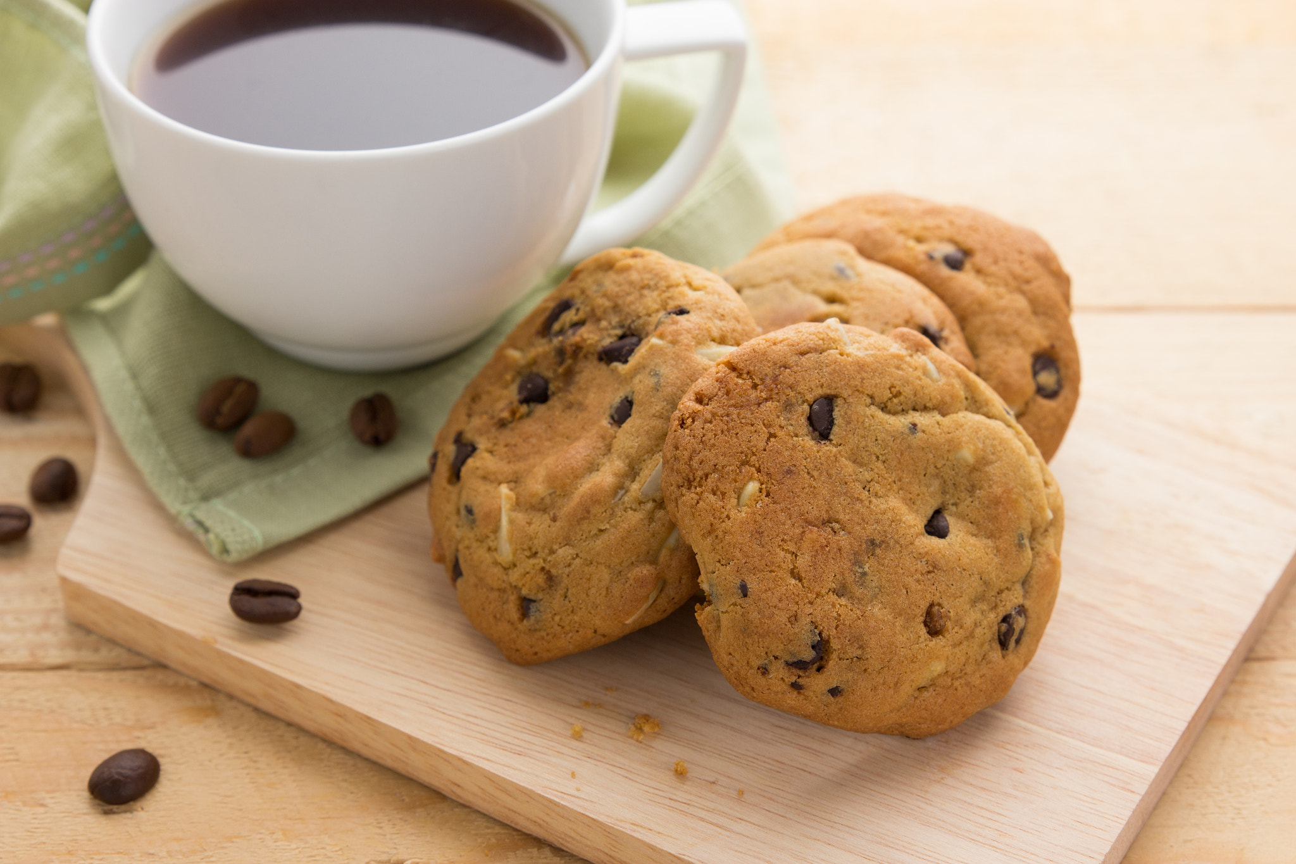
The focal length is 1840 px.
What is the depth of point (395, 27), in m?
0.326
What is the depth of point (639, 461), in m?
0.281
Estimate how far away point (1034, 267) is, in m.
0.315
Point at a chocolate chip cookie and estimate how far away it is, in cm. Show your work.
Location: (577, 455)
Endpoints: (507, 657), (651, 253)
Size in the image = sqrt((651 - 507)^2 + (657 - 253)^2) = 429 px
True size: about 6.7 cm
Depth = focal length * true size / size in the image = 1840 * 6.7 / 429 = 28.7 cm
